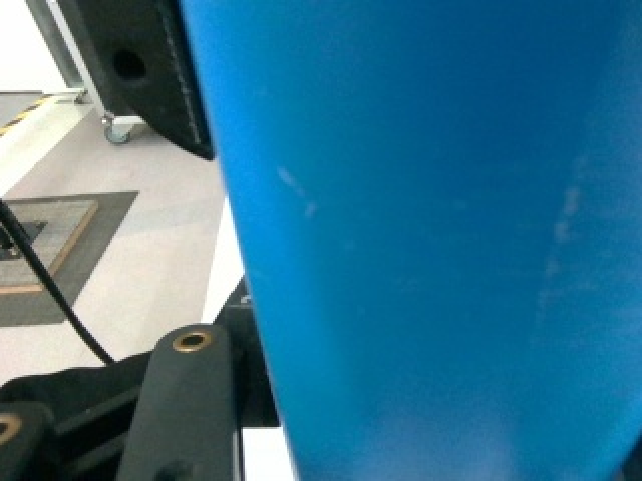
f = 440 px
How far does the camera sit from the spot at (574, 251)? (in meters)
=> 0.040 m
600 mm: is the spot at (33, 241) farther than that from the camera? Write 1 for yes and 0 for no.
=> 1
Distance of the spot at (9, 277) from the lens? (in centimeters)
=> 135.5 cm
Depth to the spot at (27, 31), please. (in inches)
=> 94.8 in
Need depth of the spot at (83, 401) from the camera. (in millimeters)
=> 361 mm
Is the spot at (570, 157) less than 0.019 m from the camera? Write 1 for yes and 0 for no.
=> 0
